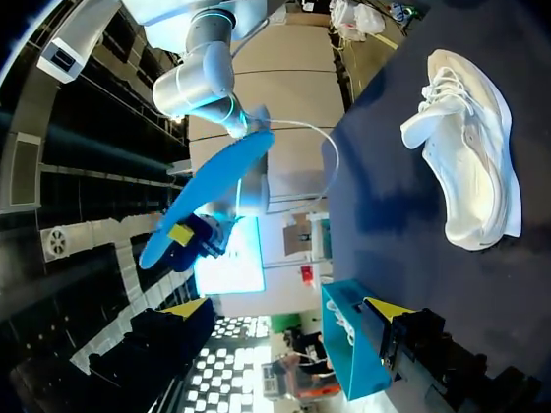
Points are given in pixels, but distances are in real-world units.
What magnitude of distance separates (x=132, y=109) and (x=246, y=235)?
15.359 feet

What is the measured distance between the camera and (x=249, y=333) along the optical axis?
5.06 meters

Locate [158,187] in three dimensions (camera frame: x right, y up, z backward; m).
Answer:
(-3.477, 0.623, -5.505)

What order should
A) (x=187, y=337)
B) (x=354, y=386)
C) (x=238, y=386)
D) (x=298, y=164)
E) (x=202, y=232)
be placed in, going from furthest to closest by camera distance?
1. (x=238, y=386)
2. (x=298, y=164)
3. (x=354, y=386)
4. (x=202, y=232)
5. (x=187, y=337)

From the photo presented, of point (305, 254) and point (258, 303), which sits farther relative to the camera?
point (258, 303)

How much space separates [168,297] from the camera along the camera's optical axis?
16.491 ft

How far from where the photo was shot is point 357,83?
6.204 feet

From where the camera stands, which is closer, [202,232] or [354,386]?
[202,232]

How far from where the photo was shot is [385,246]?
512 mm

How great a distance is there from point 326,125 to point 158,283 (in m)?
5.25

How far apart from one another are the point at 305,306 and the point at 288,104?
2.37 m

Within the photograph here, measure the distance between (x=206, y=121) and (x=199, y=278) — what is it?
1667mm

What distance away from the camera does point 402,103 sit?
1.171ft

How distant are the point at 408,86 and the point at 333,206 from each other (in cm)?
71.1

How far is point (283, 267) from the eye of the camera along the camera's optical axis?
213.1cm

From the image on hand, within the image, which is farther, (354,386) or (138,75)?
(138,75)

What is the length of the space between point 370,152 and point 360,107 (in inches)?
6.08

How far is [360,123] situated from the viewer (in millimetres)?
587

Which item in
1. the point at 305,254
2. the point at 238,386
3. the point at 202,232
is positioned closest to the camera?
the point at 202,232

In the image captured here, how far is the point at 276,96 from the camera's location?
7.065 feet

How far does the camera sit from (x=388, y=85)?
39.0 centimetres

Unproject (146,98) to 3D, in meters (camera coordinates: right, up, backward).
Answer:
(-3.307, 2.788, -4.020)

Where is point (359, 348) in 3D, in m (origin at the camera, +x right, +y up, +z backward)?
(0.204, -0.349, -0.395)
